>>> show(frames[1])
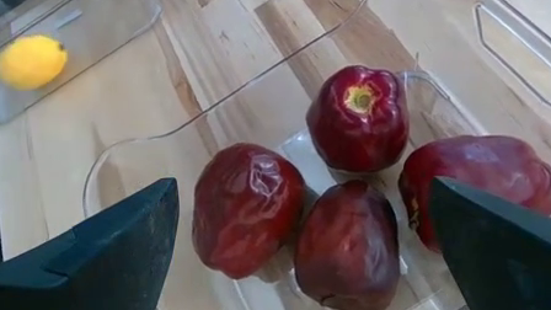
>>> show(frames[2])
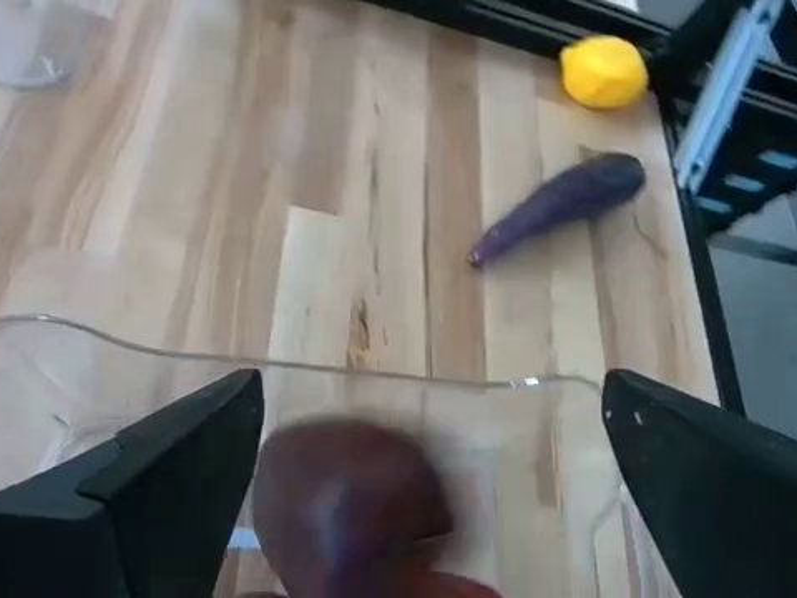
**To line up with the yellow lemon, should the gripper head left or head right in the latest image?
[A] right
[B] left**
[A]

